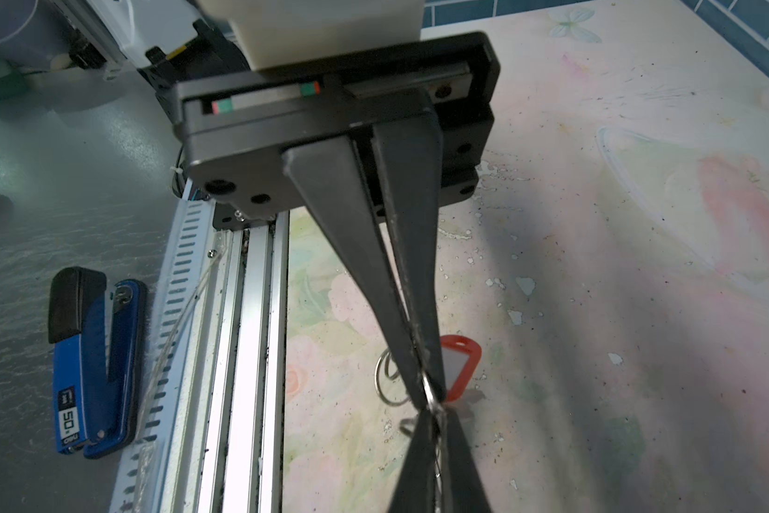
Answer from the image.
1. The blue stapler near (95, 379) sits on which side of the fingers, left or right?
left
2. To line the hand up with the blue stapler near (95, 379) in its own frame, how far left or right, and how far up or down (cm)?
29.1 cm left / 13.0 cm down
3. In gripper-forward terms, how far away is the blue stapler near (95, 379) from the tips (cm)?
12.8 cm
